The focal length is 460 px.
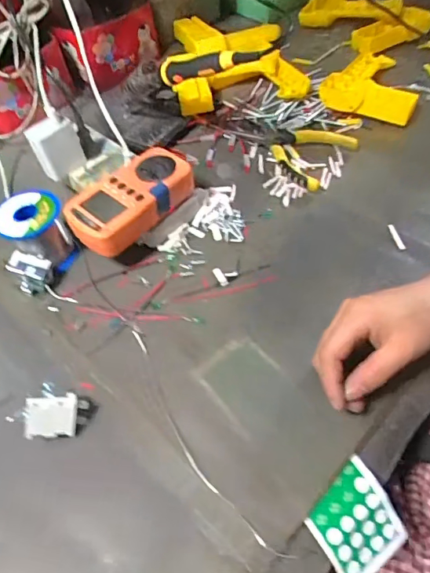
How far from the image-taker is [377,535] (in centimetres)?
33.9

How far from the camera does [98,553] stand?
32.8cm

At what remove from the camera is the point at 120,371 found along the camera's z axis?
0.41m

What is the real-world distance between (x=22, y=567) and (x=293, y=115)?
55.5cm

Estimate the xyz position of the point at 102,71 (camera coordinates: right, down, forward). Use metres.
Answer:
(-0.166, -0.317, 0.671)

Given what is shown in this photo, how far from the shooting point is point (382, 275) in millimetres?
443

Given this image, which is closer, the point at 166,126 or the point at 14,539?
the point at 14,539

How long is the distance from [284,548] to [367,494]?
73 millimetres

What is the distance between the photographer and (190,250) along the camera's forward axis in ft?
1.57

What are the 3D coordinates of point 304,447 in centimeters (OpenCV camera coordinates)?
(7.0, 12.4, 35.9)

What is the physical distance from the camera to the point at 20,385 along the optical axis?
0.42 metres

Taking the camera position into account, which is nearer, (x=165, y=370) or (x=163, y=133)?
(x=165, y=370)

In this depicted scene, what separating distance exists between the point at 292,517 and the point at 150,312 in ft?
0.70

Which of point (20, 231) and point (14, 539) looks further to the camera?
point (20, 231)

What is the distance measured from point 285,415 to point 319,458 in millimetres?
41

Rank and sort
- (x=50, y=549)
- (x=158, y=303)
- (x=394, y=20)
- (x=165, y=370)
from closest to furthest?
1. (x=50, y=549)
2. (x=165, y=370)
3. (x=158, y=303)
4. (x=394, y=20)

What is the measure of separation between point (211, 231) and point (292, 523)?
28.5 cm

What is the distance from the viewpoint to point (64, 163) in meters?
0.52

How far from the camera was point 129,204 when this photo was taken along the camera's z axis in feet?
1.45

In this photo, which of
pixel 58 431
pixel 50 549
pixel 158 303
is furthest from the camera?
pixel 158 303

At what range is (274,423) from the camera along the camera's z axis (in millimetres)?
372

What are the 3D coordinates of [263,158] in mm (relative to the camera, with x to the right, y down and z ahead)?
(59, -155, 555)

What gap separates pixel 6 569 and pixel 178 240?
31.2 centimetres
